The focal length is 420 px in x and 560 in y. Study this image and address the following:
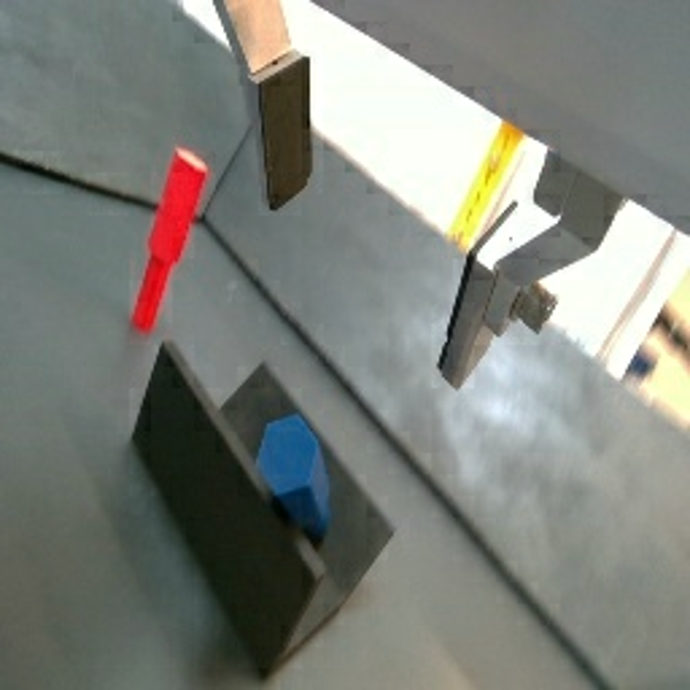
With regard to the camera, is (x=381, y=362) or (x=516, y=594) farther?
(x=381, y=362)

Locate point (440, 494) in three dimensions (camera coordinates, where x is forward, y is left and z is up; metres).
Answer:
(0.376, -0.093, -0.098)

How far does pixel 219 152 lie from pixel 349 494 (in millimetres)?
449

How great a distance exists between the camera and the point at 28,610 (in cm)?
14.8

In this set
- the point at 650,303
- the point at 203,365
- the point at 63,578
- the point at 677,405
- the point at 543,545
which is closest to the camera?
the point at 63,578

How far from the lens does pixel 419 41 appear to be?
0.076 m

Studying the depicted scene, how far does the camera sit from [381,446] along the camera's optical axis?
0.391m

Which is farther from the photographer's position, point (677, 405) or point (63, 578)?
point (677, 405)

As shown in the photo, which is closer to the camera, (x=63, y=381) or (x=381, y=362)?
(x=63, y=381)

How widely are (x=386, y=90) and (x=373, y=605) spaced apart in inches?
21.87

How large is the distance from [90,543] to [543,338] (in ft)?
1.360

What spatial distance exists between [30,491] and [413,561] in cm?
22.6

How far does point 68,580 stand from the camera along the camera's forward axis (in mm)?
161

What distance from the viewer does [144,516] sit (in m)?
0.200

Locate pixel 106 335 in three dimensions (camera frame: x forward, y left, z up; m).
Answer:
(0.280, 0.154, 0.006)

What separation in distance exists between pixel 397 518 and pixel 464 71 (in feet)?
0.918

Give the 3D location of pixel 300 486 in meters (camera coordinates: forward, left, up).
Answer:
(0.146, 0.013, -0.036)

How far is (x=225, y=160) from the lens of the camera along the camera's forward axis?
0.576m

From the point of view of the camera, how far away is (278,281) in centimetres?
49.2

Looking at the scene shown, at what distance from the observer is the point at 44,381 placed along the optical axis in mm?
224

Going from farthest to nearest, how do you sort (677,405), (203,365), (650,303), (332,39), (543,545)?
(677,405) → (332,39) → (650,303) → (543,545) → (203,365)

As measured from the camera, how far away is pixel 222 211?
1.800 ft

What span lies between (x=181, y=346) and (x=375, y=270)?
24.0 centimetres
